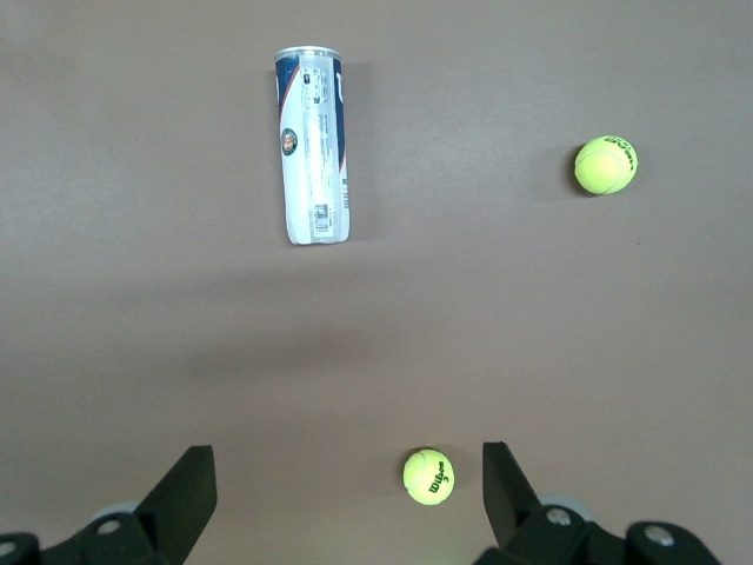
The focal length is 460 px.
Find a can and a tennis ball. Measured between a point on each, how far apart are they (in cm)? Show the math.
Can: at (310, 71), depth: about 48.3 cm
Tennis ball: at (607, 159), depth: about 50.8 cm
Offset in the image plane: about 34.1 cm
Depth offset = 50.8 - 48.3 = 2.5 cm
Straight-line distance = sqrt(offset in the image plane^2 + depth offset^2) = sqrt(34.1^2 + 2.5^2) = 34.2 cm
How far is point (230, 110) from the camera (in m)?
0.559
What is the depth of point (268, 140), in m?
0.566
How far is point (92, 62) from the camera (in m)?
0.549
